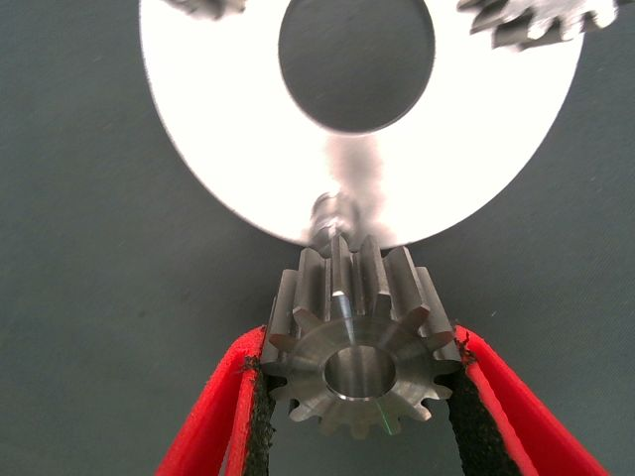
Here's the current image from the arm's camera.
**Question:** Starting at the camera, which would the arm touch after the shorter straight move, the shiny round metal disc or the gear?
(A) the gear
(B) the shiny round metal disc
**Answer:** A

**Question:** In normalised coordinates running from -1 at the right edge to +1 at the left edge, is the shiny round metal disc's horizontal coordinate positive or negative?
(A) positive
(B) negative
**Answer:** B

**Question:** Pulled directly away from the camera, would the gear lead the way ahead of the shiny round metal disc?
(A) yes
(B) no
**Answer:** B

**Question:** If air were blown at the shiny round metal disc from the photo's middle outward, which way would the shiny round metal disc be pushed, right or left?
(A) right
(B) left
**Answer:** A

